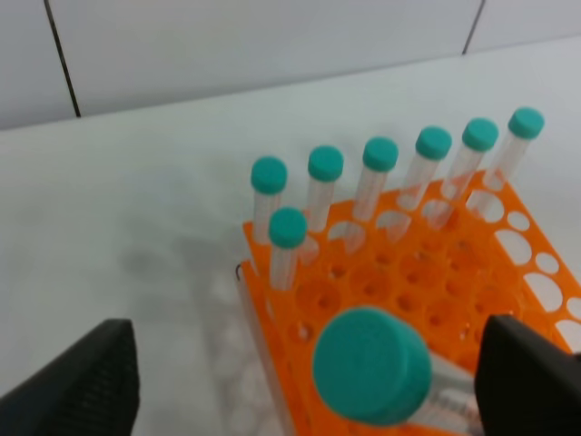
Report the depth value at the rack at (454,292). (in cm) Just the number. 36.9
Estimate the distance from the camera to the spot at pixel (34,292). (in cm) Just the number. 38.4
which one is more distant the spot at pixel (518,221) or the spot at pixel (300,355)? spot at pixel (518,221)
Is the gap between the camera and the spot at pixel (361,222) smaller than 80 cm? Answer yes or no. Yes
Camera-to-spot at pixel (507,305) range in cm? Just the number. 37.1
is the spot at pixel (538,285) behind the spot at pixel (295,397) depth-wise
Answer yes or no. Yes
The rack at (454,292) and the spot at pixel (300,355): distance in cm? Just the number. 11.6
